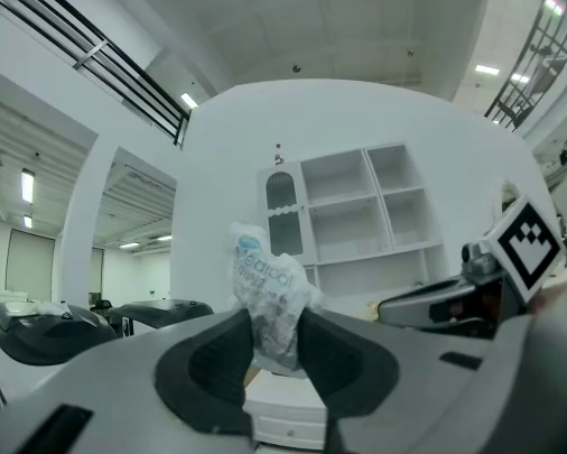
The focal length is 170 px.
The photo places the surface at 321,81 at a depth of 1.5 m.
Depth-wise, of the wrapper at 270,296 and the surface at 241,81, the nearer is the wrapper at 270,296.
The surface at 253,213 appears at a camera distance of 1.3 m.
